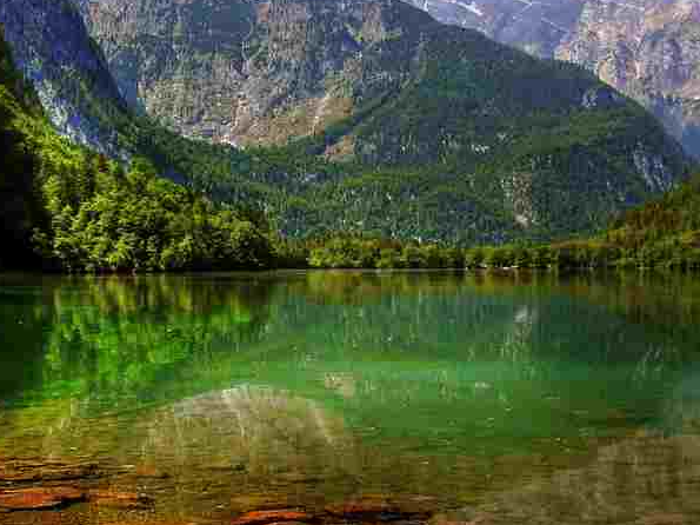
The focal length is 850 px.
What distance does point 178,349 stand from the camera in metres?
37.6

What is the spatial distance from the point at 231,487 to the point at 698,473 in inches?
371

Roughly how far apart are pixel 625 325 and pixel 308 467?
141 feet

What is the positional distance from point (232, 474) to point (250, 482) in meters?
0.66

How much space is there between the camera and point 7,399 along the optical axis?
2292 cm

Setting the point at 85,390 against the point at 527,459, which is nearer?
the point at 527,459

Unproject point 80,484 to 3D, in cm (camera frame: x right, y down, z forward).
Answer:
(-471, 389, 1427)

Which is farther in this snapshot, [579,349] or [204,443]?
[579,349]

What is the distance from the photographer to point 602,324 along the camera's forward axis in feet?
188

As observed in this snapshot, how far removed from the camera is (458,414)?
2333 cm

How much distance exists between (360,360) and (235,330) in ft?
46.6

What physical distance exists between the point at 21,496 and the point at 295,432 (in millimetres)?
7978

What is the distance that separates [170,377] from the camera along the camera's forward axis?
28.9m

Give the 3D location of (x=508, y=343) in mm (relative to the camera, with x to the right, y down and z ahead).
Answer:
(7813, 4122, 44249)

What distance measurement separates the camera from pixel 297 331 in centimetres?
4940

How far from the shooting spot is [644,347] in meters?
42.1

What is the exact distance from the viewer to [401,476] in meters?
16.3

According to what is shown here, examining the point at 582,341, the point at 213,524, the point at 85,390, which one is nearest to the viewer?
the point at 213,524

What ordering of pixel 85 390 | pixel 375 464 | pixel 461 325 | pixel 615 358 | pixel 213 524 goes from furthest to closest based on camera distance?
pixel 461 325, pixel 615 358, pixel 85 390, pixel 375 464, pixel 213 524

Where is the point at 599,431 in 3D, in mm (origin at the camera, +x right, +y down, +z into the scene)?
(6085, 4225, 22001)

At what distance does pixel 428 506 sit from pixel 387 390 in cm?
1336

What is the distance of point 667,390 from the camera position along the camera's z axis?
29324 mm
